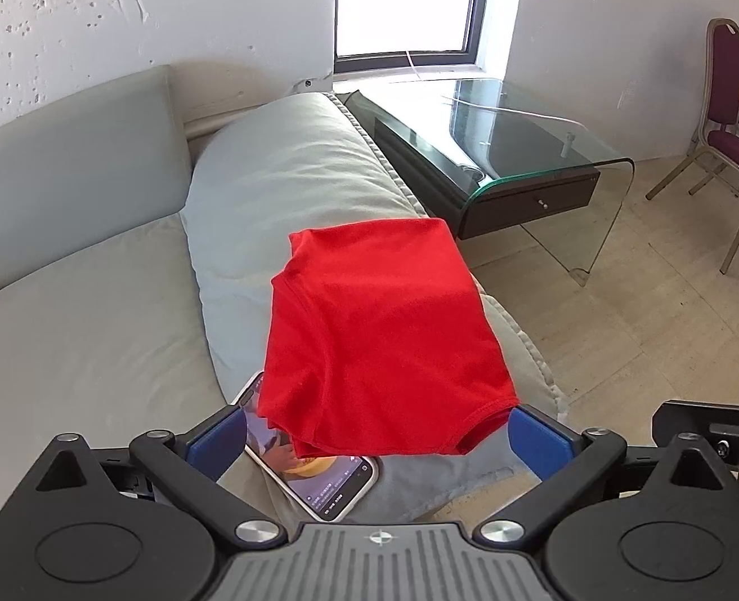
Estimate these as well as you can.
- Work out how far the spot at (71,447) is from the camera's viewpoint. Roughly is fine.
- 8 centimetres
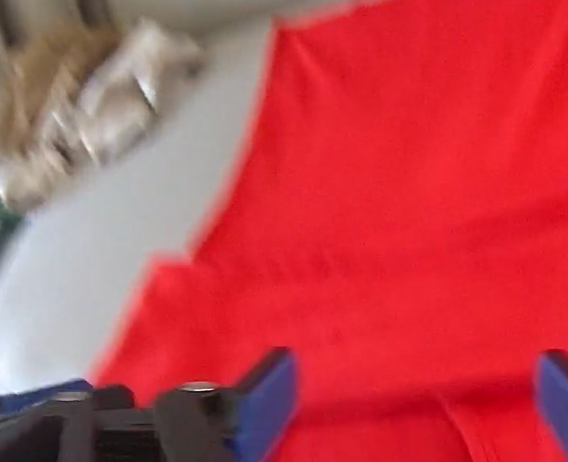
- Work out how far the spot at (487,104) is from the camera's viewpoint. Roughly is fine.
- 42 centimetres
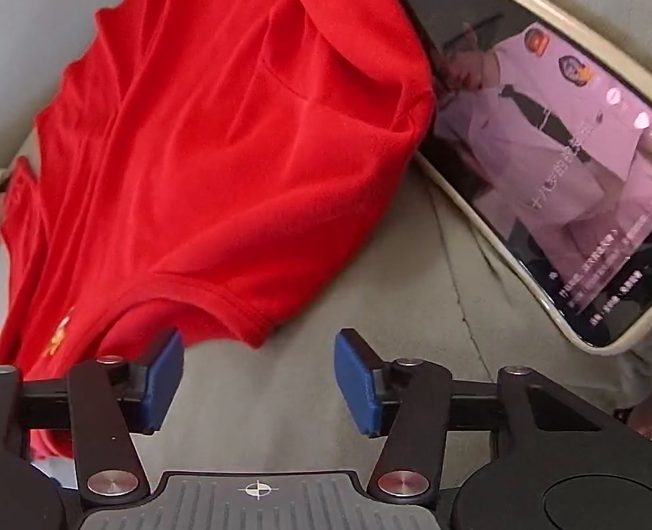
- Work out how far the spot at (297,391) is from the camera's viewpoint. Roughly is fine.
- 19 centimetres
